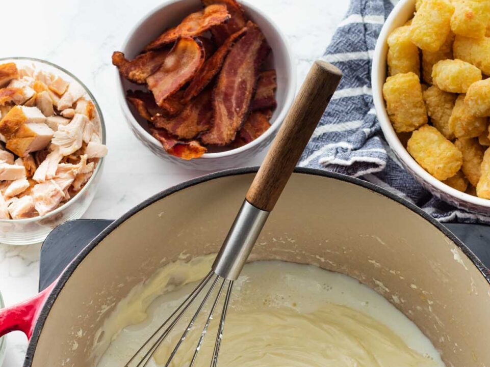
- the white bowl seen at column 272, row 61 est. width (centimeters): 11
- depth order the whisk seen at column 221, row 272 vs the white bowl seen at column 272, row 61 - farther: white bowl
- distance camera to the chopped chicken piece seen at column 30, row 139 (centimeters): 73
